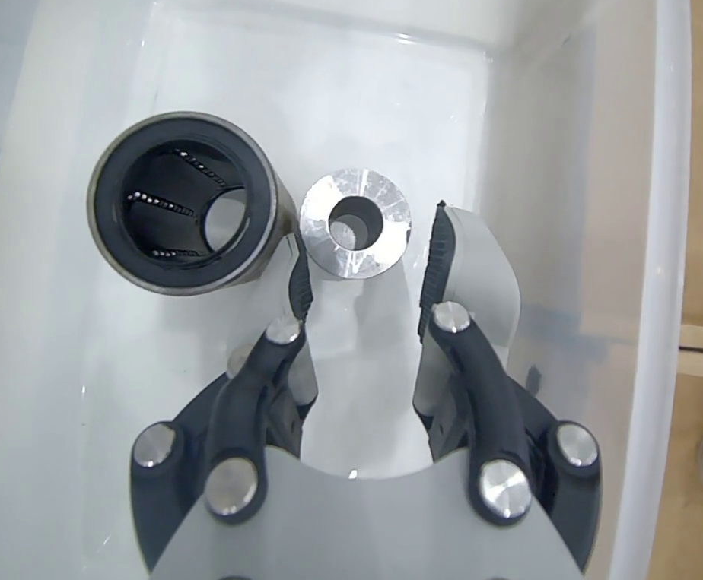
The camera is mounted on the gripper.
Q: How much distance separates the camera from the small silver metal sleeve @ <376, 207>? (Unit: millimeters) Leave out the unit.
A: 123
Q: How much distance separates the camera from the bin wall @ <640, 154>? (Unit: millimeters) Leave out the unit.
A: 83
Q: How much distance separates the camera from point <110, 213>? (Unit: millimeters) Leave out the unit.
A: 101
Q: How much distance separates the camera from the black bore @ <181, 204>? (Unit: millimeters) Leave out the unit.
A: 134
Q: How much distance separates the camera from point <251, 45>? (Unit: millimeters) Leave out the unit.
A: 164
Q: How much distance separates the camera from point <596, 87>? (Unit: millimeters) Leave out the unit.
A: 99
